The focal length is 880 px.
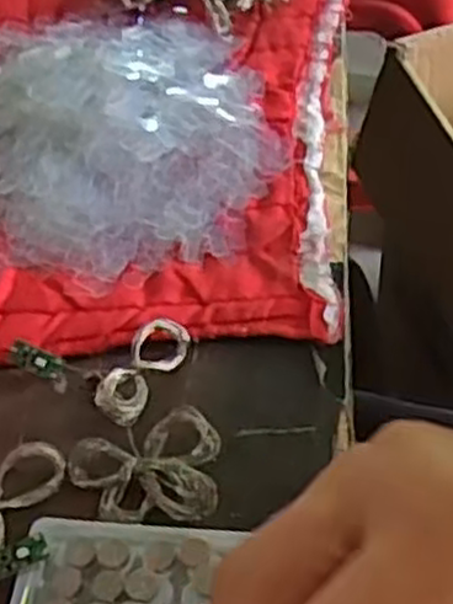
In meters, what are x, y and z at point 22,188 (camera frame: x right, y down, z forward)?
(-0.092, -0.051, 0.428)

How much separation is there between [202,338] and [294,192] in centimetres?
9.0

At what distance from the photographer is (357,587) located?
0.17m

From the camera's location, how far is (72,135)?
0.43 metres

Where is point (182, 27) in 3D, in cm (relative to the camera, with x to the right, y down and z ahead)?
(-2.2, -14.7, 49.5)

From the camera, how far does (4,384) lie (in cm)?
38.0

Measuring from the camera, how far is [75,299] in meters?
0.40

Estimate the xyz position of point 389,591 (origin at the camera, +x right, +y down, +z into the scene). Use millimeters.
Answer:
(33, 59, 173)

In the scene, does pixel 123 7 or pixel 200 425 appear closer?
pixel 200 425

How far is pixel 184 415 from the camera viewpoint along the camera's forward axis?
35.1 cm

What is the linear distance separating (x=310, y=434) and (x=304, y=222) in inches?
4.34

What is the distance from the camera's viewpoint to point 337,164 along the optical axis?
0.44 metres

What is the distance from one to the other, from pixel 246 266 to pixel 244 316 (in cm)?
2.7

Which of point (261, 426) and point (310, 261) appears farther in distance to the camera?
point (310, 261)

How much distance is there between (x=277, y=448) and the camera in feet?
1.16

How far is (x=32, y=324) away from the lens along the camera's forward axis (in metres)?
0.39

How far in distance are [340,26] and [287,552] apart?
0.38 metres

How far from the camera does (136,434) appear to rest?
35.8 centimetres

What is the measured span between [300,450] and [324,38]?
0.25 meters

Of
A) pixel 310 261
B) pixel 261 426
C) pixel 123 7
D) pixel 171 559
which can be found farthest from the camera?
pixel 123 7

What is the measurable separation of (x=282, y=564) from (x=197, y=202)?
0.26 metres

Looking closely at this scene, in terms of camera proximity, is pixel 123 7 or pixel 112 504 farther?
pixel 123 7

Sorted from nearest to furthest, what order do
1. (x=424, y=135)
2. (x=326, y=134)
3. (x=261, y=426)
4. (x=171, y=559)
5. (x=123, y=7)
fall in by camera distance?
1. (x=171, y=559)
2. (x=261, y=426)
3. (x=326, y=134)
4. (x=123, y=7)
5. (x=424, y=135)
